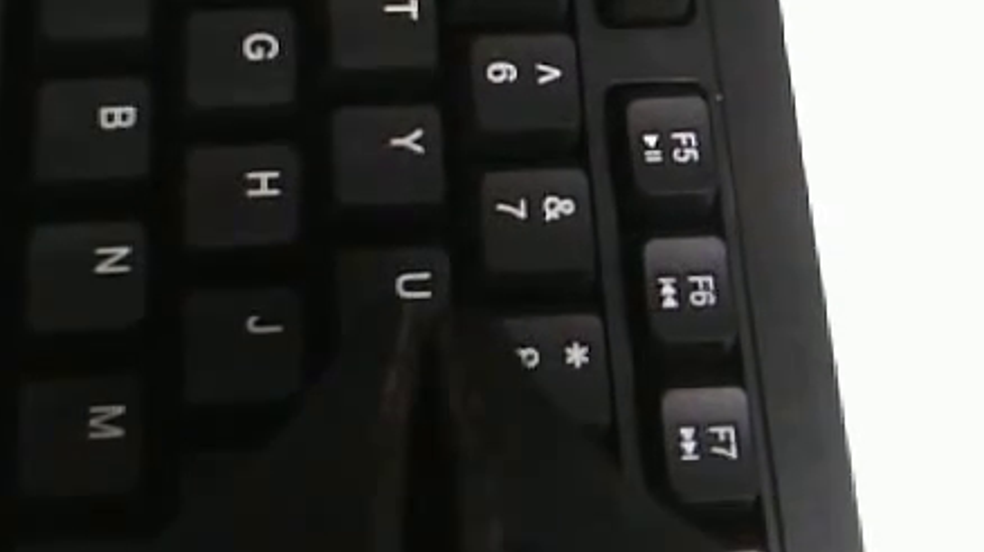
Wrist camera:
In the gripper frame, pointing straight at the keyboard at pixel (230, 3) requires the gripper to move up.
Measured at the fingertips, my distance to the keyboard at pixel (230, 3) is 2.6 inches.
